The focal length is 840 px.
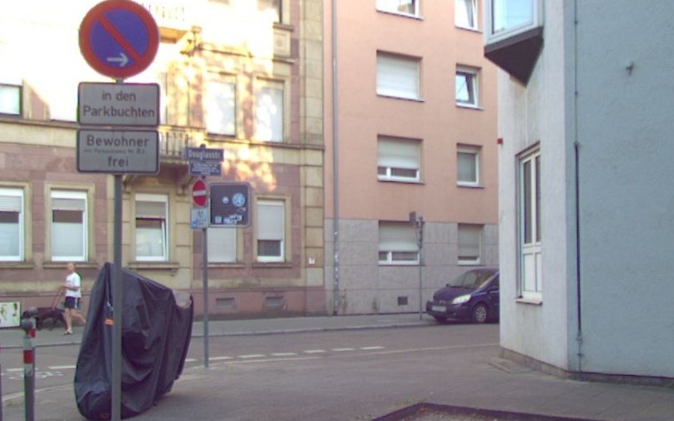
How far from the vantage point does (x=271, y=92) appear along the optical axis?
1010 inches

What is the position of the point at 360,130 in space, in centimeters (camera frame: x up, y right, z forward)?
(247, 72, 2717)

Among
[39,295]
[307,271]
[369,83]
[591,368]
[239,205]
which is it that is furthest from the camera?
[369,83]

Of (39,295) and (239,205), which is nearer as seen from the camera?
(239,205)

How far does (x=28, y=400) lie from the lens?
372 inches

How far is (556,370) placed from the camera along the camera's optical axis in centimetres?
1069

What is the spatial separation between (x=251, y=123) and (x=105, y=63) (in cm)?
1900

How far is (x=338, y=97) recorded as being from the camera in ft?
87.9

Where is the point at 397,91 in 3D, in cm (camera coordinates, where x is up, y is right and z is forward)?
(385, 198, 2845)

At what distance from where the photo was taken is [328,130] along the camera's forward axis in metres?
26.4

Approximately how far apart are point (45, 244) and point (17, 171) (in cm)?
191

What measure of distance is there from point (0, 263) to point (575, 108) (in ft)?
50.6

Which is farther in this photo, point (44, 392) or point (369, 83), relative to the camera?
point (369, 83)

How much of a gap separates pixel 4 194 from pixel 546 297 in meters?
14.7

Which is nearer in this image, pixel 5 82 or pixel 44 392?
pixel 44 392

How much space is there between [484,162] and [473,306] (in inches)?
291

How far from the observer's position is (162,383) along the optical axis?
29.0 ft

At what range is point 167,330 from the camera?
29.3ft

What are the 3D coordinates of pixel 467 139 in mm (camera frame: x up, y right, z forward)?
(2414, 4554, 30015)

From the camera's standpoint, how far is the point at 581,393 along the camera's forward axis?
9212mm

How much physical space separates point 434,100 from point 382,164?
3109 mm

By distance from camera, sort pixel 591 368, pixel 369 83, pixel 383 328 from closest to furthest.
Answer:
pixel 591 368
pixel 383 328
pixel 369 83

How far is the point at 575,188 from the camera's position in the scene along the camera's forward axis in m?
10.2
